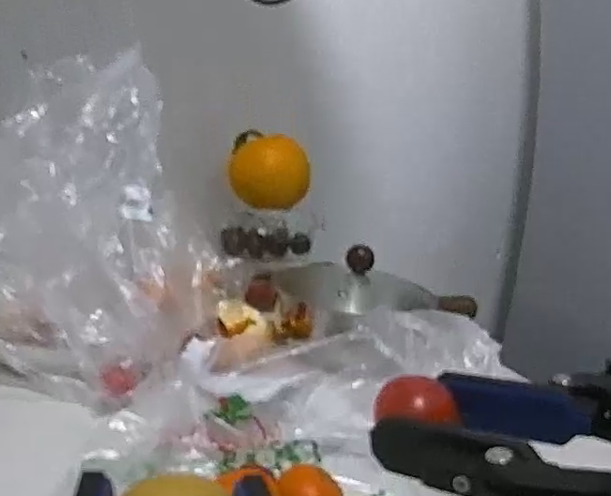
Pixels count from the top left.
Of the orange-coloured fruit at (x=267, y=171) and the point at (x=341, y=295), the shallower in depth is the point at (x=341, y=295).
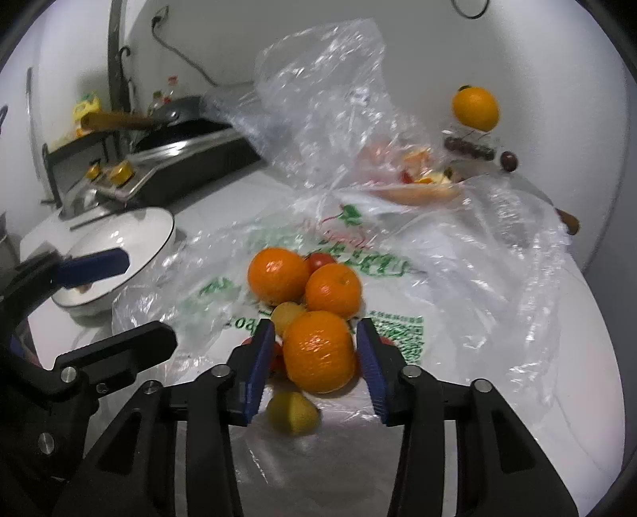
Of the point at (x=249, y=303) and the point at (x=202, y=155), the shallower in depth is the point at (x=249, y=303).
